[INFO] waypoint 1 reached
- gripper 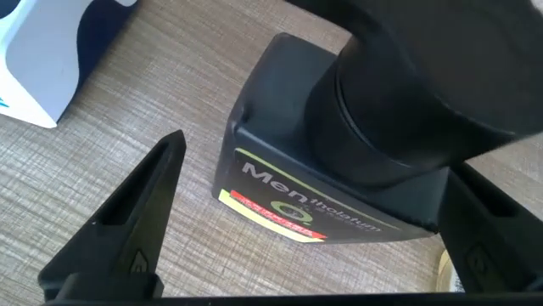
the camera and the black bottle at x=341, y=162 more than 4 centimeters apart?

Yes

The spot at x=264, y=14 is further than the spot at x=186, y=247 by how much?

About 6.1 centimeters

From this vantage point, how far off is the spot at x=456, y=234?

About 8.4 centimeters

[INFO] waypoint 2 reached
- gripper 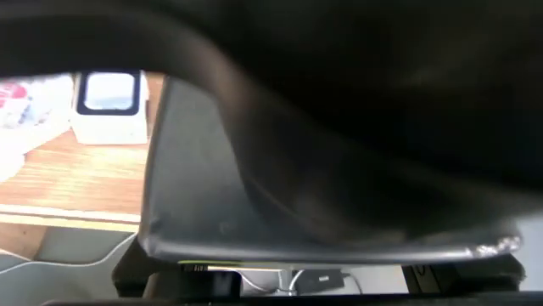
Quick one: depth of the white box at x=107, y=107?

About 39.8 centimeters

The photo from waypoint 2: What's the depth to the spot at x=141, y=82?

About 43.6 centimeters

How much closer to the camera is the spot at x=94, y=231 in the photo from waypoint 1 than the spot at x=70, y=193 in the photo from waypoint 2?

31.4 centimeters

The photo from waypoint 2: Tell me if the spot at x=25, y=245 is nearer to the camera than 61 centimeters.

No

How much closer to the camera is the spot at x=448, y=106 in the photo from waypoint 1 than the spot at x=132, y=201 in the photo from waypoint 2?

36.2 centimeters

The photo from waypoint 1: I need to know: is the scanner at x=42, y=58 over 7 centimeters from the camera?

Yes

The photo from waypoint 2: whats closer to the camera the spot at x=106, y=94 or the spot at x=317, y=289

The spot at x=106, y=94

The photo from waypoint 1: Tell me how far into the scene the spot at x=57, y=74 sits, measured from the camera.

About 12.4 centimeters

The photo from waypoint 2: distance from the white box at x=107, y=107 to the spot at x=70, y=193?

About 13.2 centimeters

